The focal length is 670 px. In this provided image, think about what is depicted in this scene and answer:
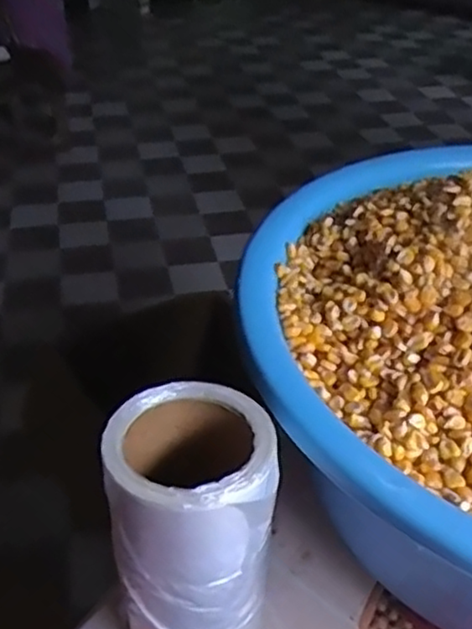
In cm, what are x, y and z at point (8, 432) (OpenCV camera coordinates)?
(-43.2, 22.4, 126.2)

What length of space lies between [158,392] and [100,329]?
101.2 cm

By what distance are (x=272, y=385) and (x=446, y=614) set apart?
0.608 ft

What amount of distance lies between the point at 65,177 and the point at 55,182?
0.126ft

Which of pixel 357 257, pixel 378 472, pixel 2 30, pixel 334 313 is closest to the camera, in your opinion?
pixel 378 472

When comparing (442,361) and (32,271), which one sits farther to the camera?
(32,271)

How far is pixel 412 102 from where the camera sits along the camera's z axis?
9.145 feet

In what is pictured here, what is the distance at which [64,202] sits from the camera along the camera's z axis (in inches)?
79.36

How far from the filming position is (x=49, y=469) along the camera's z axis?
1.25 metres

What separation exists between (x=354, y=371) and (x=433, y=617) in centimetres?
16.7

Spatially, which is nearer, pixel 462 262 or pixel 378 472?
pixel 378 472

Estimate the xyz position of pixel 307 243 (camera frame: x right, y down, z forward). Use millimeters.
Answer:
(49, -48, 473)

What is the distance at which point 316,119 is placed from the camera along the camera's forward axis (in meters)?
2.62

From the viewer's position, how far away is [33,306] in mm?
1607

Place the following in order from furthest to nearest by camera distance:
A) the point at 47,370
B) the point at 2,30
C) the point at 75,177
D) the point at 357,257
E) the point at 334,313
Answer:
1. the point at 2,30
2. the point at 75,177
3. the point at 47,370
4. the point at 357,257
5. the point at 334,313

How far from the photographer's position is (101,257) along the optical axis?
1.86 meters

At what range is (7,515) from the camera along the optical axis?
1.20 m

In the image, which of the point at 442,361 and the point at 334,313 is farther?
the point at 334,313

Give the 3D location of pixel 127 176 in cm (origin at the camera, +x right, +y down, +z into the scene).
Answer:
(-33.6, -42.4, 215.4)

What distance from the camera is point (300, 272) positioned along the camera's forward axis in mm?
450

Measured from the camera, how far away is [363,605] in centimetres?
42.4

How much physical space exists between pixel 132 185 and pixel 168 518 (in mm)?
1926

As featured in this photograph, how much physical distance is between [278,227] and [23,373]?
988 mm
